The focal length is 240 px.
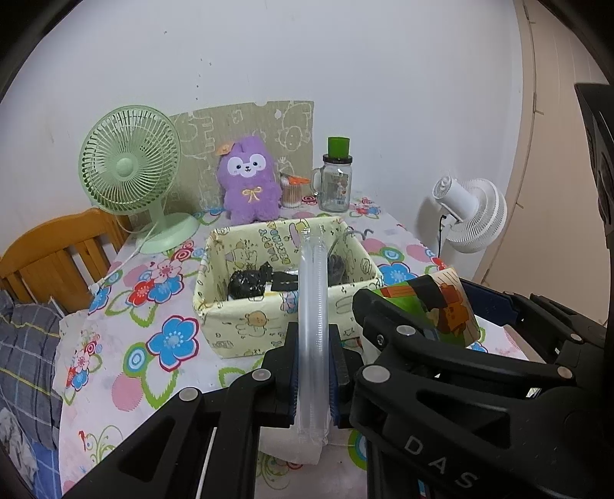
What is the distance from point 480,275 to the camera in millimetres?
1152

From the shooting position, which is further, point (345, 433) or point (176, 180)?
point (176, 180)

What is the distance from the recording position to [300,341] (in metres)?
0.10

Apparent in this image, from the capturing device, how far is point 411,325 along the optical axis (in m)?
0.09

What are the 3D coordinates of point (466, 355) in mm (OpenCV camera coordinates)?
(51, 28, 60)

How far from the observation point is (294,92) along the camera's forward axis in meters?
0.48

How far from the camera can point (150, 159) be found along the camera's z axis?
0.31 metres

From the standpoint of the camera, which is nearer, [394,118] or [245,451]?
[245,451]

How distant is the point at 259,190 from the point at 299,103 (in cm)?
26.9

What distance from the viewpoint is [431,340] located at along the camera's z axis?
7.2 cm

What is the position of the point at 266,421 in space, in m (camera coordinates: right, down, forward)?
(-0.014, 0.049, 0.063)

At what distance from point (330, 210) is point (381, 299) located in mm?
502

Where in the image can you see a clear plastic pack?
(314,306)

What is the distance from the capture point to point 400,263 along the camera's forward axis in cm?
41.6

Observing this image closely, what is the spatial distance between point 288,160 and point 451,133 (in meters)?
0.63

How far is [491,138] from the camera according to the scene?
709 mm

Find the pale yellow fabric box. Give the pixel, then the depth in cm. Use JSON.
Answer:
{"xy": [245, 326], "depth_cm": 22.2}

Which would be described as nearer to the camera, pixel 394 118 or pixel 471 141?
pixel 394 118

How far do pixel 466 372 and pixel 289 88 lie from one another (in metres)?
0.65
